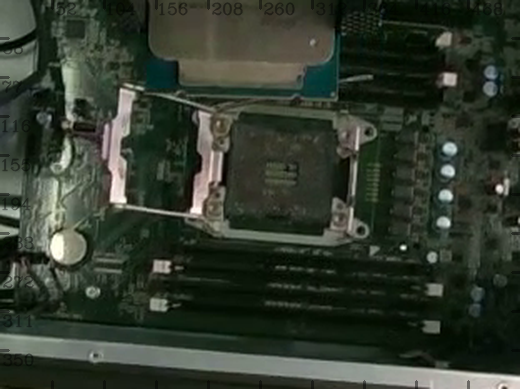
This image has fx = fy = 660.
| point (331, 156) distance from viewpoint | 37.2 centimeters |
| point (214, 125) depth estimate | 36.8 centimeters |
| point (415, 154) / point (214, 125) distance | 11.3 centimeters |
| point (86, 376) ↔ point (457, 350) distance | 21.1 centimeters |
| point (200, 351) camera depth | 21.7 centimeters |
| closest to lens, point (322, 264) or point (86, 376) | point (86, 376) |
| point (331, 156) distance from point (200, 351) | 18.1 centimeters |
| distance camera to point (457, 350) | 34.7 centimeters |
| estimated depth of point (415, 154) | 37.1 centimeters |
